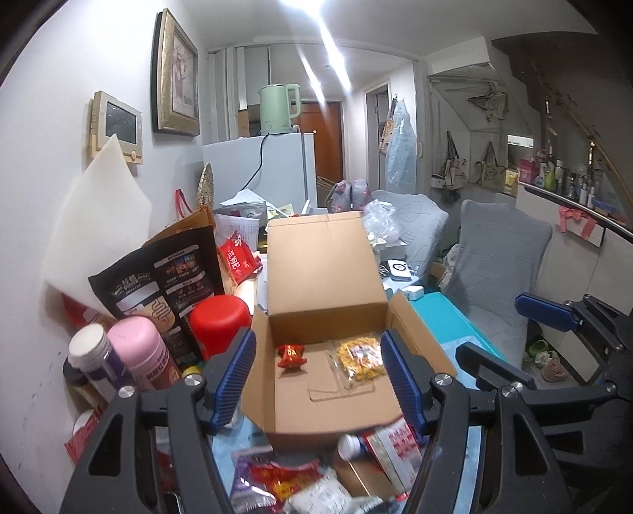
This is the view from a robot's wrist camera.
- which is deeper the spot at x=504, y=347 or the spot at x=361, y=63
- the spot at x=361, y=63
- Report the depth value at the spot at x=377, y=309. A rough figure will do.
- 0.46 m
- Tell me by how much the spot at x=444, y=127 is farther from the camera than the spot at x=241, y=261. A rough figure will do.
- 1.15 m
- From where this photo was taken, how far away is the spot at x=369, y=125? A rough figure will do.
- 2.86 m
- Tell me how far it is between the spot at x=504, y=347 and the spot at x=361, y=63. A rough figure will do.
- 2.57 m
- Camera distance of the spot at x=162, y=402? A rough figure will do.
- 0.06 m
